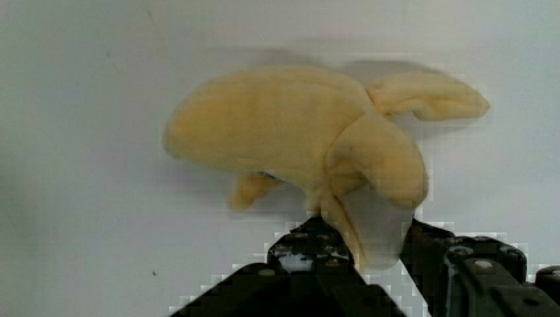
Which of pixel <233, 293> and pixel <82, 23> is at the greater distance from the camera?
pixel <82, 23>

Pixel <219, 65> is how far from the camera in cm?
17.8 cm

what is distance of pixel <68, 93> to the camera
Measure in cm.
17.9 cm

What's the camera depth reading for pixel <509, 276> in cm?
10.8 cm

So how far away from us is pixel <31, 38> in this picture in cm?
17.6 cm

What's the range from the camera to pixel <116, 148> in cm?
18.3 cm

